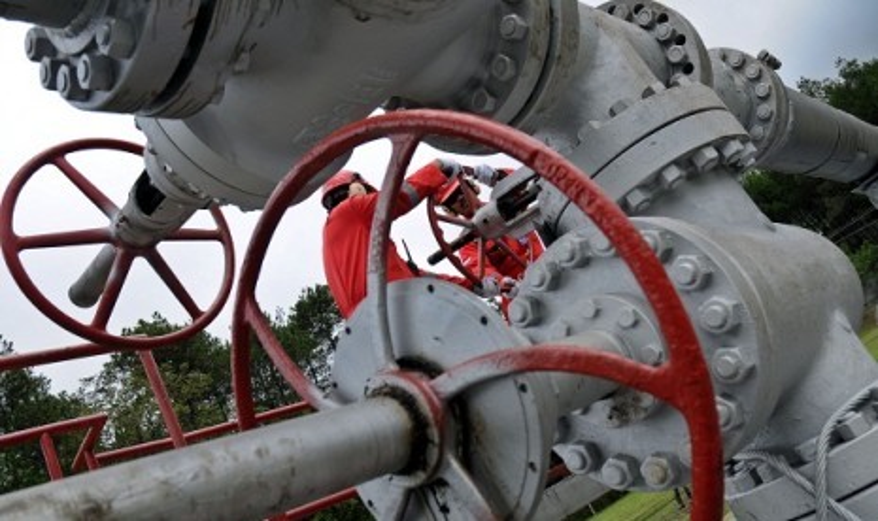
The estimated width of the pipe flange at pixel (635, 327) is 0.66 m.
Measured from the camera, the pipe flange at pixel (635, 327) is 3.32 m away.
